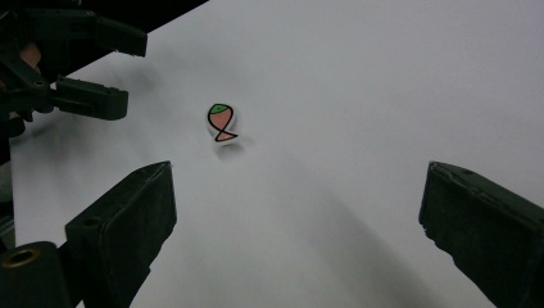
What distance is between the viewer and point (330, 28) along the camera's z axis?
0.257 m

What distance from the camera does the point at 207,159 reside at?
0.200 m

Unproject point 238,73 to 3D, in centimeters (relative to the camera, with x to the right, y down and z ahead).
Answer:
(-2.9, -7.3, 25.0)

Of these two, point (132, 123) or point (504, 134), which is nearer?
point (504, 134)

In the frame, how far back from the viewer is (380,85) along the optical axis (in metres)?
0.203

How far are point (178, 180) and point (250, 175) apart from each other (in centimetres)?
5.3

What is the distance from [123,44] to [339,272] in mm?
250

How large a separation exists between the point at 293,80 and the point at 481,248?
0.182m

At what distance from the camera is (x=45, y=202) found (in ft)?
0.703

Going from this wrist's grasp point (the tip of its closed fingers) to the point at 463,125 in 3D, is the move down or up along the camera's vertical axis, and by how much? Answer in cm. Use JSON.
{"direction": "up", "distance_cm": 2.6}

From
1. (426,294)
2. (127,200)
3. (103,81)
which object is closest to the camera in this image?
(127,200)

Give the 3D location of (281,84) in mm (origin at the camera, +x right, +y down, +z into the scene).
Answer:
(9, -58, 228)

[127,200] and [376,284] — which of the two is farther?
[376,284]

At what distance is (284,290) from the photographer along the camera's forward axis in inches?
5.47

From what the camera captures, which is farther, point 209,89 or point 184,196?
point 209,89

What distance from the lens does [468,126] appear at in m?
0.168

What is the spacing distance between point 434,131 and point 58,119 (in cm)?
32.8

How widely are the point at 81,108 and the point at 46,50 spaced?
0.281 ft

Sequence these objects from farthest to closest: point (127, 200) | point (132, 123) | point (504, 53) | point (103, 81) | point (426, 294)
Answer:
point (103, 81) > point (132, 123) > point (504, 53) > point (426, 294) > point (127, 200)

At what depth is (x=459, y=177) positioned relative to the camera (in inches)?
3.09

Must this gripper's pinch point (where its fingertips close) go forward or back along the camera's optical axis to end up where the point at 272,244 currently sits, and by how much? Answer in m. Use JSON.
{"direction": "forward", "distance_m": 0.042}

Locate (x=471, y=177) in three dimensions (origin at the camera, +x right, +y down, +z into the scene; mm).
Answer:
(57, 7, 79)

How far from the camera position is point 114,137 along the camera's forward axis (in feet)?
0.783

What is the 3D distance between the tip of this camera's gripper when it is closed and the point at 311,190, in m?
0.059

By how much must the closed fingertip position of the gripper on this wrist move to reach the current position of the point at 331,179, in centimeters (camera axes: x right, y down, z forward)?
(2.8, 0.6, 5.6)

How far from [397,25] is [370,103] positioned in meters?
0.096

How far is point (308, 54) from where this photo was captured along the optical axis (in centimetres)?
24.2
